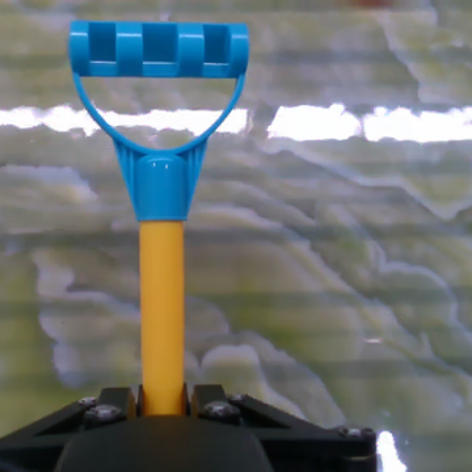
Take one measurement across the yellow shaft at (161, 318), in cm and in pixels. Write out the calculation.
Physical size ≈ 1.1 cm
Opposite edges: (142, 318), (184, 318)
Size in the image = 184 - 142 = 42 px
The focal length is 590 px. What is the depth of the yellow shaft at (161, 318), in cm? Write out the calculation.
Depth = focal length × physical size / size in the image = 590 × 1.1 / 42 = 15.5 cm
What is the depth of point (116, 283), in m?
0.338
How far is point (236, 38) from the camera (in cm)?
16.2
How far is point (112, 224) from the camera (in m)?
0.348
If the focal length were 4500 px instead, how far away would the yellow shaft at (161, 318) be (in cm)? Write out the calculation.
Depth = focal length × physical size / size in the image = 4500 × 1.1 / 42 = 117.9 cm
